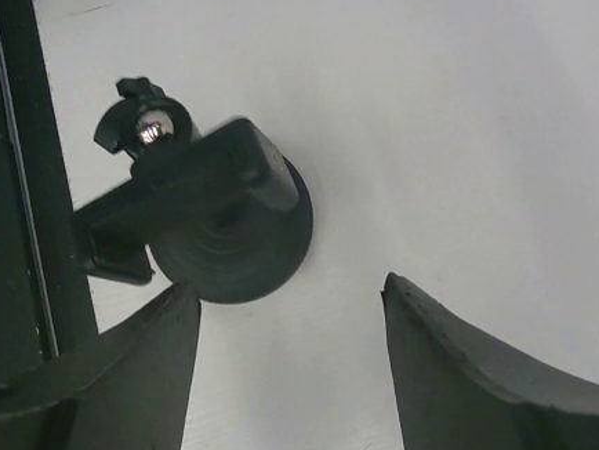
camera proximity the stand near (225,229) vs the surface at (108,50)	the stand near (225,229)
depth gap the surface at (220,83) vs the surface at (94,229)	18.3 centimetres
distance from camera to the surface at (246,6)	40.1 centimetres
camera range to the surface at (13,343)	35.1 centimetres
